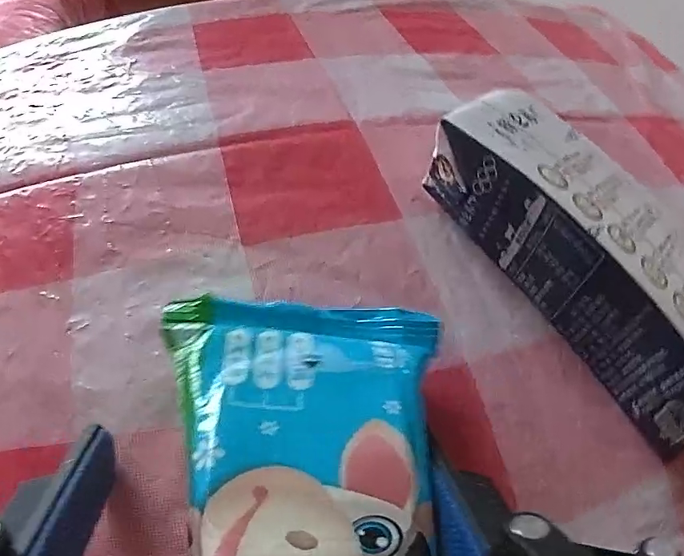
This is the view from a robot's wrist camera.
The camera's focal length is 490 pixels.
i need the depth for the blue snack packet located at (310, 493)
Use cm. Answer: 8.3
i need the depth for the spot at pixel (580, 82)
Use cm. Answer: 25.3
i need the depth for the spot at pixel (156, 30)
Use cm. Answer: 23.5
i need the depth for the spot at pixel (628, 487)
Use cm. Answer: 12.2
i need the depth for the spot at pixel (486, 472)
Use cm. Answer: 12.2
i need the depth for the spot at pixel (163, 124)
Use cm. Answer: 18.7
